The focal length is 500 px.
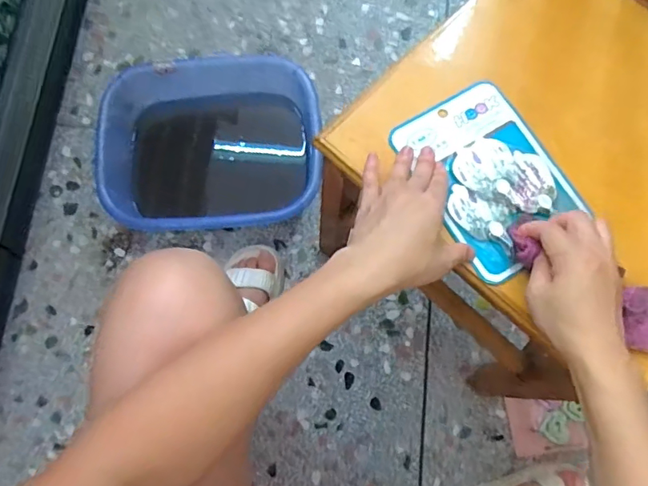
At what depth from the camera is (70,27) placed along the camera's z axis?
0.92 metres

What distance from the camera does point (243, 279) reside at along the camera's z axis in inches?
31.35

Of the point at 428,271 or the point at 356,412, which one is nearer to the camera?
the point at 428,271

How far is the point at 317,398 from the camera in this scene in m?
0.81

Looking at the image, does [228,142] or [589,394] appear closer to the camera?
[589,394]

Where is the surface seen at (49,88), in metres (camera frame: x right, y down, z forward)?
(-0.479, -0.268, 0.874)

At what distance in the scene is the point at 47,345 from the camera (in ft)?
2.77

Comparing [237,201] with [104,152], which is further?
[237,201]

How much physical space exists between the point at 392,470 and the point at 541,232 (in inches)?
20.46

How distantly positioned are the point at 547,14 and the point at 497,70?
8.2cm

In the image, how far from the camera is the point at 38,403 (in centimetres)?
82.4

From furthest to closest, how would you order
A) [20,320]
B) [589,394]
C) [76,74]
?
[76,74] > [20,320] > [589,394]

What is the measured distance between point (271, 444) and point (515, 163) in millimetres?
566

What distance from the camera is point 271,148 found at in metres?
0.90

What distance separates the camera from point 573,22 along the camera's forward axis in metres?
0.52

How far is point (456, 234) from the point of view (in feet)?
1.53

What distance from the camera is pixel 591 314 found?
37.8 cm

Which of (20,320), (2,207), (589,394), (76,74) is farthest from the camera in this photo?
(76,74)

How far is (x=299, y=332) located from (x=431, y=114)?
0.28m

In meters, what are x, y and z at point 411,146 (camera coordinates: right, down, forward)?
(0.084, -0.092, 0.492)

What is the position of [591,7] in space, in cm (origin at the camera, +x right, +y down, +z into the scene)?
(27.1, -23.8, 52.6)

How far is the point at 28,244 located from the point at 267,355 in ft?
2.37

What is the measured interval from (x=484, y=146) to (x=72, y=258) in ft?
2.43
